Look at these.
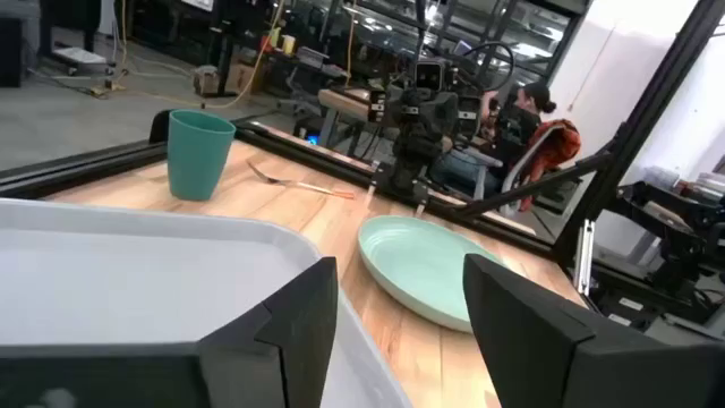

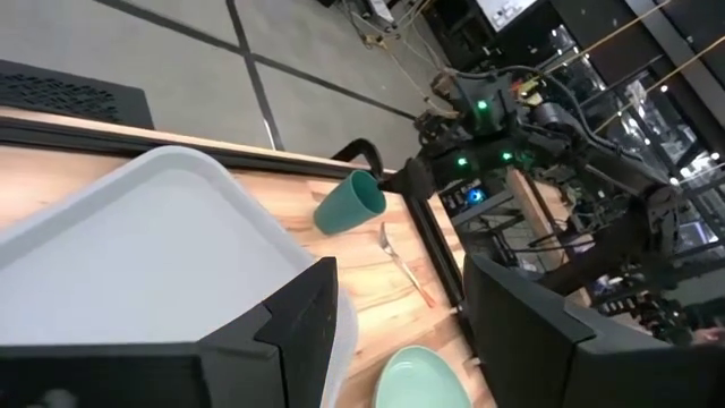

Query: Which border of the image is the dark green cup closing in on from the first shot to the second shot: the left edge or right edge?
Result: Right edge
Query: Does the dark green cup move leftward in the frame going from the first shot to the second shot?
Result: No
